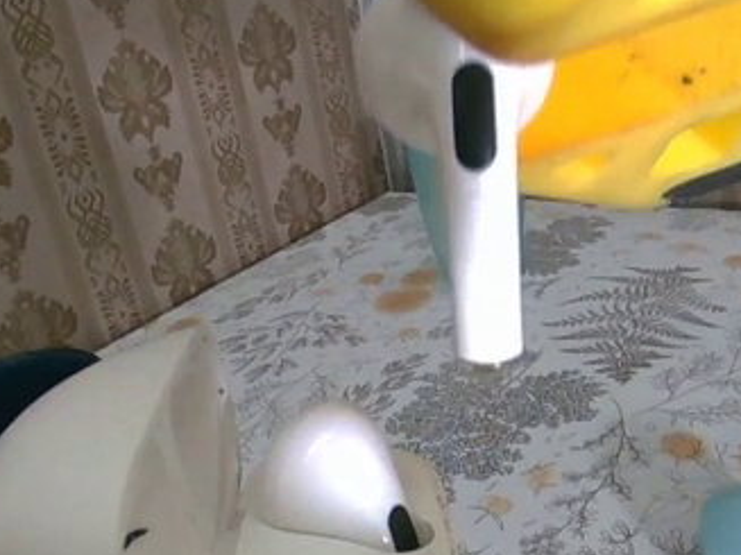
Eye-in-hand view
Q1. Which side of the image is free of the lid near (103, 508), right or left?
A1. Right

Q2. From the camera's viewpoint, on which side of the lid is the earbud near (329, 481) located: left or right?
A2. Right

